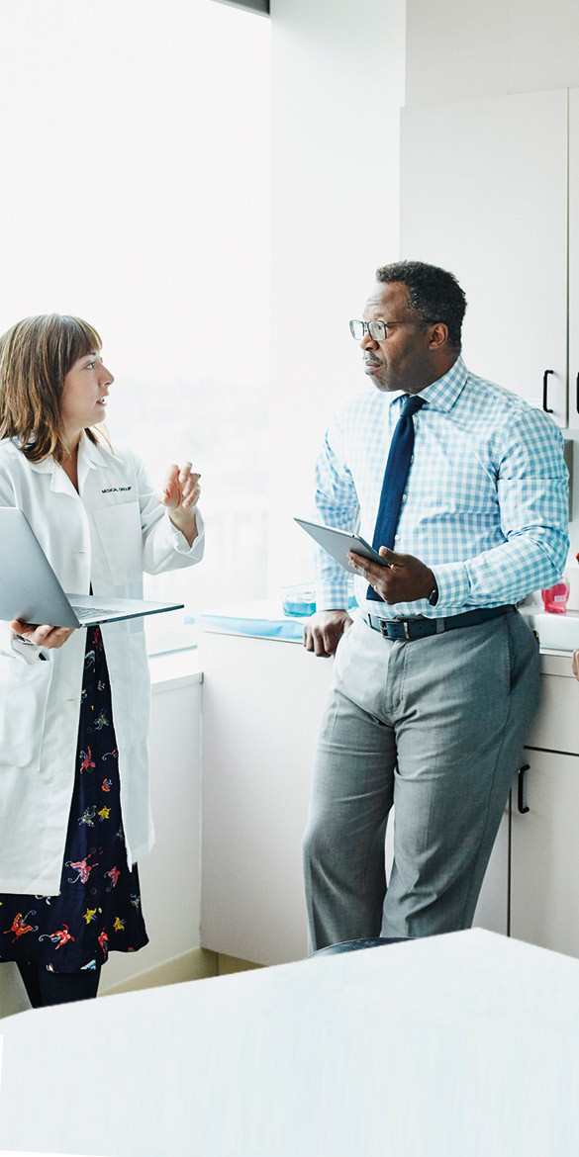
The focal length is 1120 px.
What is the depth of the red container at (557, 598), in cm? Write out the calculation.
Opposite edges: (562, 578), (562, 614)
Physical size ≈ 8.0 cm
Size in the image = 614 - 578 = 36 px
Distance = focal length * physical size / size in the image = 1120 * 8.0 / 36 = 248.9 cm
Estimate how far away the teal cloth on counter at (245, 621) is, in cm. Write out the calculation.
Opposite edges: (186, 616), (304, 631)
Physical size ≈ 28.2 cm
Size in the image = sqrt((304 - 186)^2 + (631 - 616)^2) = 119 px
Distance = focal length * physical size / size in the image = 1120 * 28.2 / 119 = 265.4 cm
